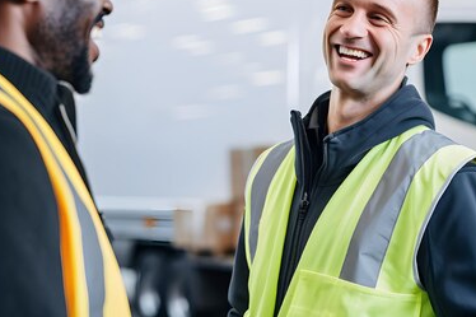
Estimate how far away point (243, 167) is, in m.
6.301
